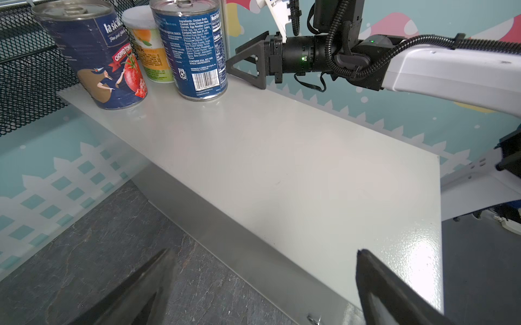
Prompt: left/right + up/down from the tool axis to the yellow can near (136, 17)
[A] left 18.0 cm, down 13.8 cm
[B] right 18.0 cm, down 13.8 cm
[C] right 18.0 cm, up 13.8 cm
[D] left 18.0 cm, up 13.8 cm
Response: D

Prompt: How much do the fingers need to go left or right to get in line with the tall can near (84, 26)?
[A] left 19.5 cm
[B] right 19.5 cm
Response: A

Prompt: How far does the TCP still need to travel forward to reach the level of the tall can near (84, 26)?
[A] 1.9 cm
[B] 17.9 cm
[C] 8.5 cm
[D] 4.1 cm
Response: B

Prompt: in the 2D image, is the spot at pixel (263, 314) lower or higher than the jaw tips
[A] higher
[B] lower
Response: B

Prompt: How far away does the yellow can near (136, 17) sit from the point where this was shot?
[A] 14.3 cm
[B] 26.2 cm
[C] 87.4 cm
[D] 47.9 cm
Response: B

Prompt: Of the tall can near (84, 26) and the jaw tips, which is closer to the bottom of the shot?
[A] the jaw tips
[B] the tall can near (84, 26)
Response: A

